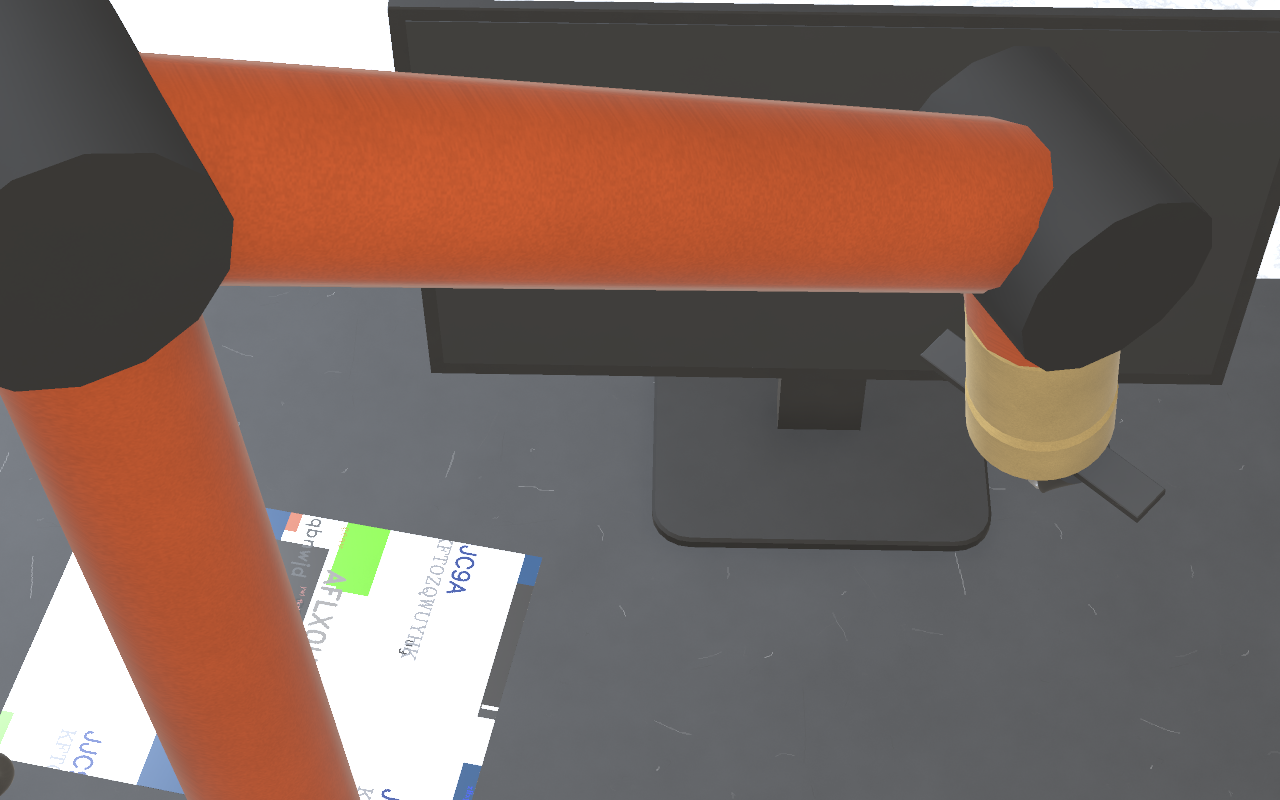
3D dist point column 237, row 129 to point column 1022, row 153: 0.332 m.
farther item, point column 360, row 528 vs point column 1075, row 100: Point column 360, row 528.
nearer the camera, point column 900, row 539 or point column 237, row 129: Point column 237, row 129.
more distant: point column 605, row 152 or point column 1022, row 153: Point column 1022, row 153.
point column 900, row 539 to point column 498, row 215 dist: 0.779 m.
depth reading for point column 498, row 215: 0.720 m.
point column 360, row 528 to point column 1075, row 100 dist: 0.706 m.
